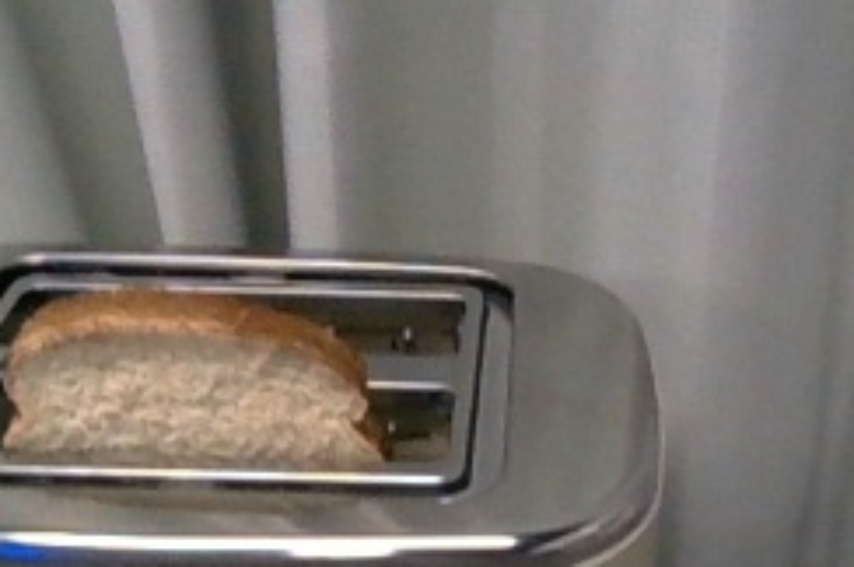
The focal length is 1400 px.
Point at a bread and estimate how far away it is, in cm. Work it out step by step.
Pixel: (141, 376)
Edge pixels: (4, 371), (365, 385)
Size in pixels = sqrt((365 - 4)**2 + (385 - 371)**2) = 361 px
Actual size ~ 9.2 cm
Depth = focal length * actual size / size in pixels = 1400 * 9.2 / 361 = 35.7 cm
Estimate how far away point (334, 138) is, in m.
0.511
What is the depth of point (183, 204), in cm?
51.5
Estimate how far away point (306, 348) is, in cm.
34.5
